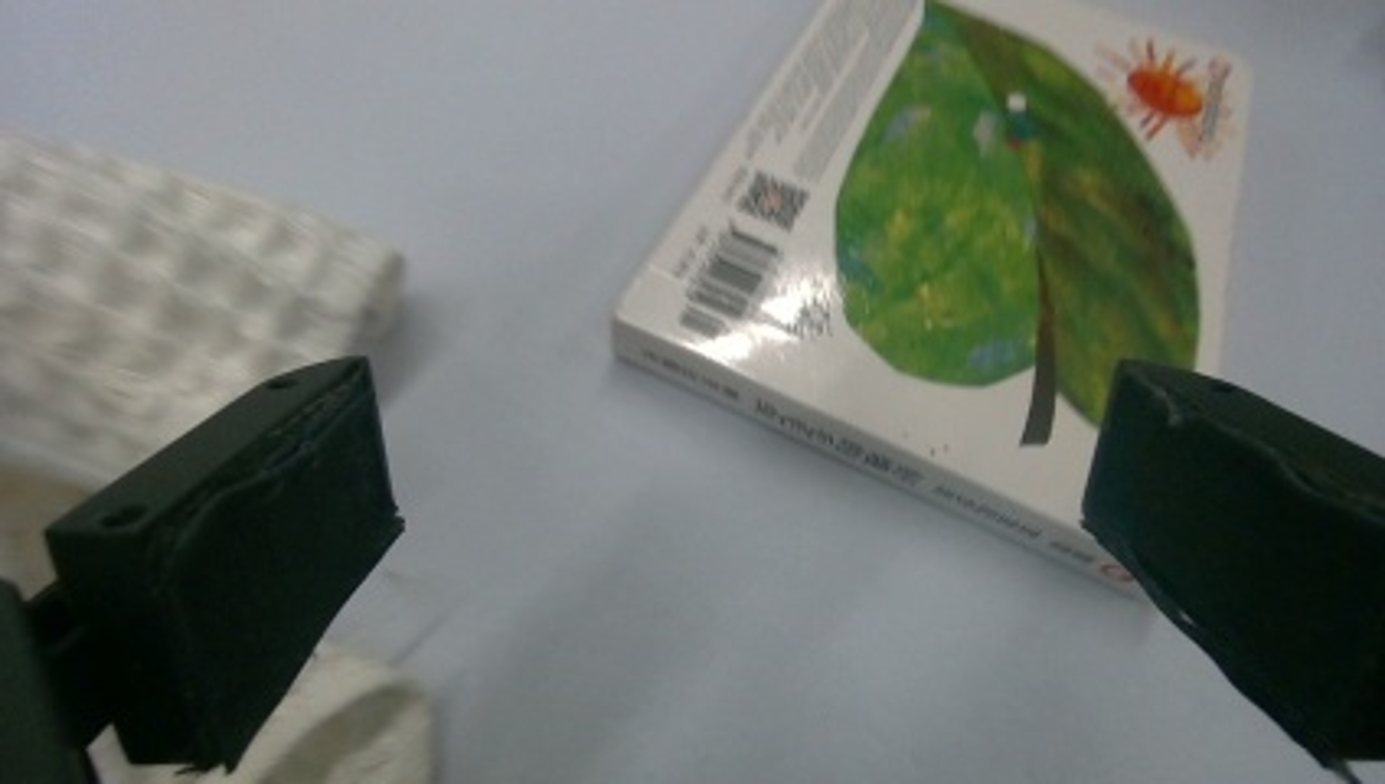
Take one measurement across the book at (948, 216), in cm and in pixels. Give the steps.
Physical span ≈ 12.8 cm
Edge pixels: (743, 121), (1220, 342)
Apparent span = √((1220 - 743)² + (342 - 121)²) = 526 px
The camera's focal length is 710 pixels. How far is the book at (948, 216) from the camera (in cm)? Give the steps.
Depth = focal length × physical span / apparent span = 710 × 12.8 / 526 = 17.3 cm
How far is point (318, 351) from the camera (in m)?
0.15
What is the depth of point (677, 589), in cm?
14.7
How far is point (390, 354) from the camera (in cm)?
16.6
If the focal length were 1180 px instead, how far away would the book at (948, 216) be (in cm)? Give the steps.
Depth = focal length × physical span / apparent span = 1180 × 12.8 / 526 = 28.7 cm
